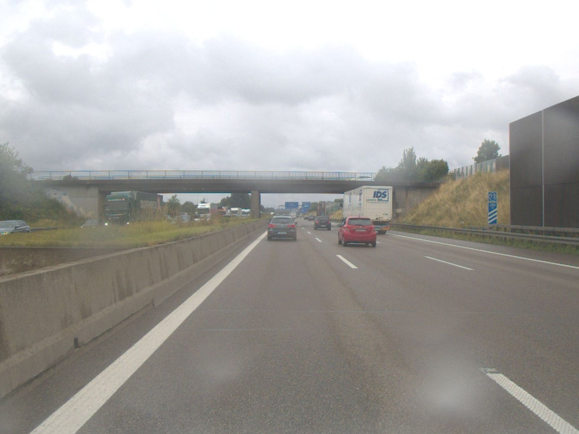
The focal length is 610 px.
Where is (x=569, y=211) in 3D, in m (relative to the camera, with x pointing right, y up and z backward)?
(14.09, 0.26, -30.33)

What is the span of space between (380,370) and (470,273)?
37.8ft

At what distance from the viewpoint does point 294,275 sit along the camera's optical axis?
1601 centimetres

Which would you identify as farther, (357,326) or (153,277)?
(153,277)

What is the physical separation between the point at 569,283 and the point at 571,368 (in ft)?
30.0

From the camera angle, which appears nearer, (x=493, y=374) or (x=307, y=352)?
(x=493, y=374)

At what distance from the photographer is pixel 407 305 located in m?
10.6

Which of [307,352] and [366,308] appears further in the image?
[366,308]

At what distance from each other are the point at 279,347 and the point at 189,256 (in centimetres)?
732

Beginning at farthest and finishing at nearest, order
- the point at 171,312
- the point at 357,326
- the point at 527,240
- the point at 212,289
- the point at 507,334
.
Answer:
the point at 527,240, the point at 212,289, the point at 171,312, the point at 357,326, the point at 507,334

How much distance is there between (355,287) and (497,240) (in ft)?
89.0

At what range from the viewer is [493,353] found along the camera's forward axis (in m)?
7.08

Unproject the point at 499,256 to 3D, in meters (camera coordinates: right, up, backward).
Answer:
(8.66, -1.56, -24.88)

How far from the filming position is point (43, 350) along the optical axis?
5.49m

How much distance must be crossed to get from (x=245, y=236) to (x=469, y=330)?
2613cm

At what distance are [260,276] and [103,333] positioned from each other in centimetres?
862

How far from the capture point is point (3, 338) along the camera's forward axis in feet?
16.2

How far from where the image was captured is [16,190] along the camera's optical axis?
7774cm

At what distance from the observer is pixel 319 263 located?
20533mm

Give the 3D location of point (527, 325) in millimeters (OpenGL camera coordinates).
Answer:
(3512, -1523, -8935)

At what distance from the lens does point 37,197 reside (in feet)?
259

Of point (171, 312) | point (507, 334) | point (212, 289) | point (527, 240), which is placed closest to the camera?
point (507, 334)

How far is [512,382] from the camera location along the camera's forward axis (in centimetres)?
570
